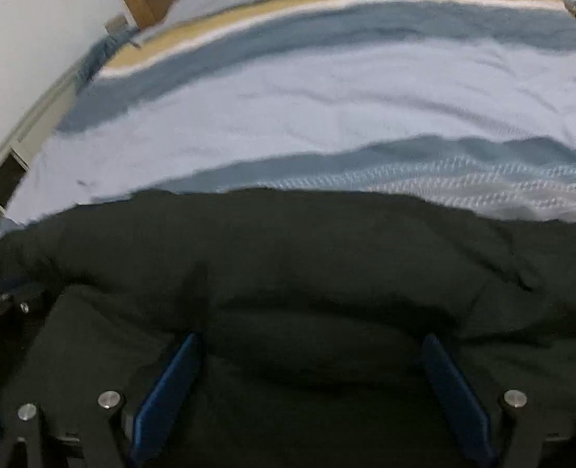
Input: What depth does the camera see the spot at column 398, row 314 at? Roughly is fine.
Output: 12 centimeters.
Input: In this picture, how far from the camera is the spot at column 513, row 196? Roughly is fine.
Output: 24 centimeters.
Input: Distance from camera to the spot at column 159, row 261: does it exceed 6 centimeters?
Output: Yes.
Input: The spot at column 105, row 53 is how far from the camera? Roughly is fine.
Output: 117 centimeters.
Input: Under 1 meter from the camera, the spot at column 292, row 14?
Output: Yes.
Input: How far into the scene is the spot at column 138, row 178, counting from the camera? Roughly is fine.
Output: 45 centimeters.
